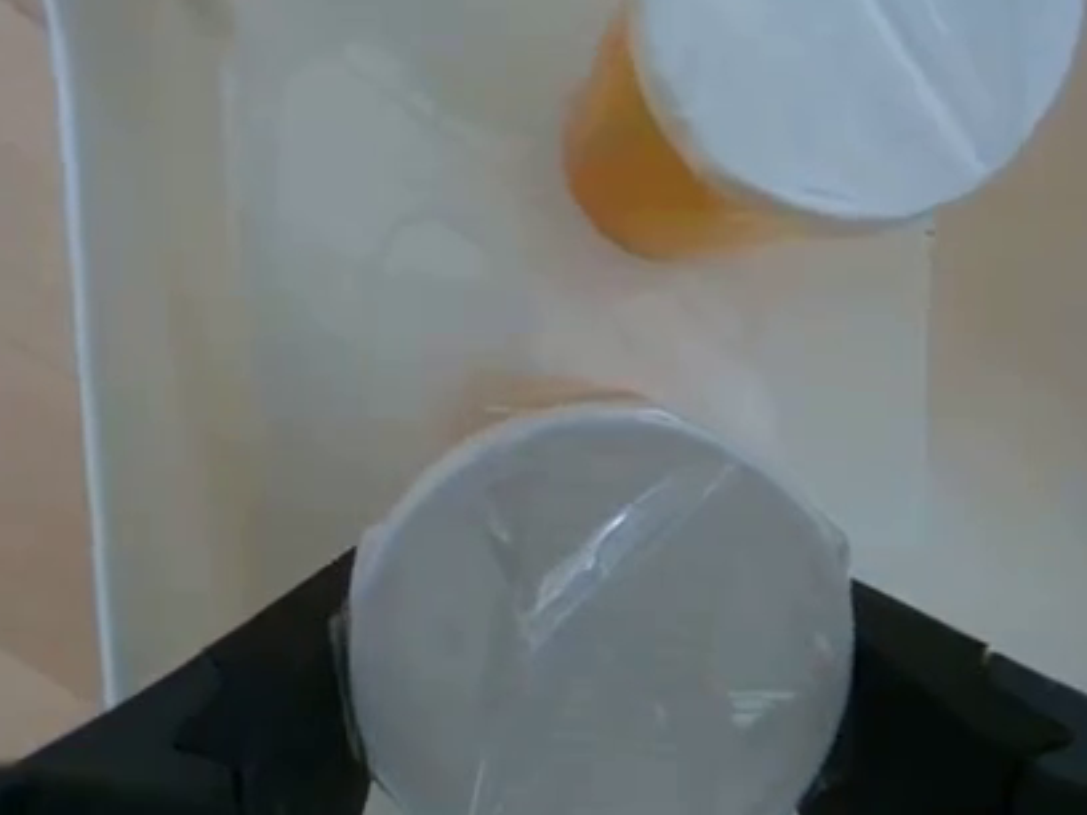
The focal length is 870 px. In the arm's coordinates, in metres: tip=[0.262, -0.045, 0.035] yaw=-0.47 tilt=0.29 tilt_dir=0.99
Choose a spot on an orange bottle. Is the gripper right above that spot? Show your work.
Orange bottle: at (584, 627)
Where the gripper would land: (589, 577)
Error right in the picture: about -0.005 m
Error up in the picture: about 0.004 m
Picture right, in the arm's axes = (cos(yaw), sin(yaw)) = (cos(-0.47), sin(-0.47)) = (0.892, -0.453)
Picture up, in the arm's axes = (-sin(yaw), cos(yaw)) = (0.453, 0.892)
Move = error right * picture right + error up * picture up = -0.005 * (0.892, -0.453) + 0.004 * (0.453, 0.892) = (-0.003, 0.006) m
Goal = tip + move = (0.262, -0.045) + (-0.003, 0.006) = (0.259, -0.039) m
Distance to move = sqrt((-0.003)^2 + 0.006^2) = 0.007 m
Lined up (within 0.02 m)? 0.007 < 0.02, so yes
